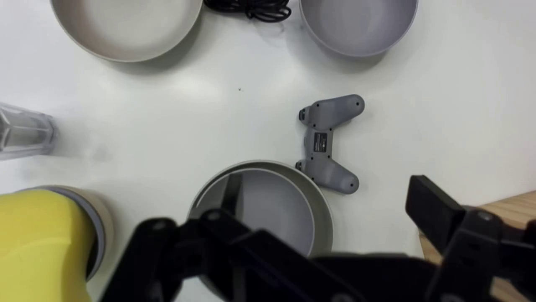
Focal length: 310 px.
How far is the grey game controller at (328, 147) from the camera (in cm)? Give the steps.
Real size ≈ 13.3 cm
Edges: (326, 187), (332, 98)
Size in pixels = sqrt((332 - 326)^2 + (187 - 98)^2) = 89 px
Depth = focal length * real size / size in pixels = 310 * 13.3 / 89 = 46.3 cm
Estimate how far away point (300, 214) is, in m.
0.480
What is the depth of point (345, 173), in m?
0.455
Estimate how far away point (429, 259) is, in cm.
48.8
